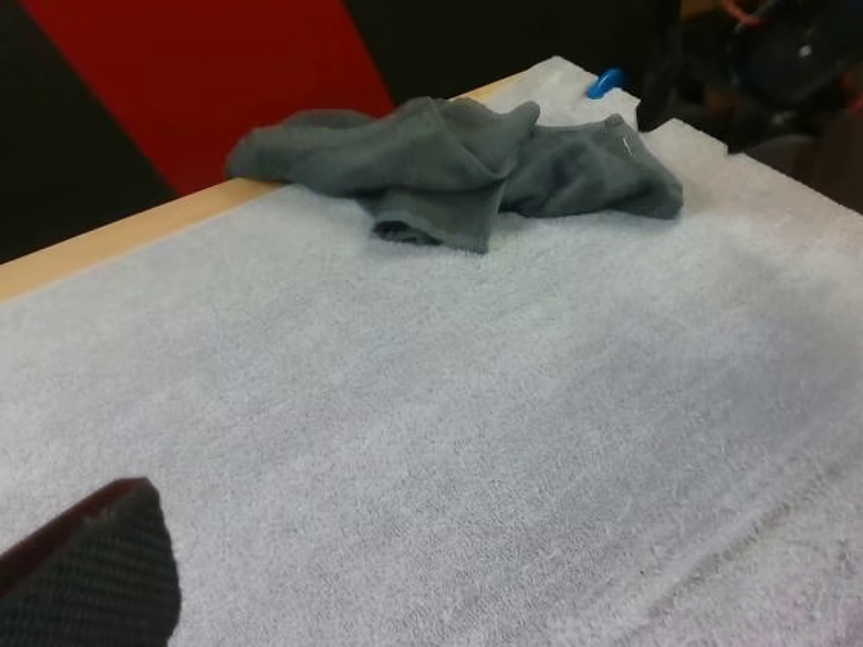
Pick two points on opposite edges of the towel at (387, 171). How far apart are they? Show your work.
Actual size ≈ 33.8 cm
Endpoints: (228, 164), (679, 186)
Size in the image = √((679 - 228)² + (186 - 164)²) = 452 px
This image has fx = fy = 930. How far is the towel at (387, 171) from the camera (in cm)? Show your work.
Depth = focal length × actual size / size in the image = 930 × 33.8 / 452 = 69.5 cm
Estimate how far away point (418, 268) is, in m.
0.622
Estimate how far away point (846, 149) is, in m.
1.640
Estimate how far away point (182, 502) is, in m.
0.471
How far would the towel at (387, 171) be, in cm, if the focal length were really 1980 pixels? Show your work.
Depth = focal length × actual size / size in the image = 1980 × 33.8 / 452 = 148.1 cm
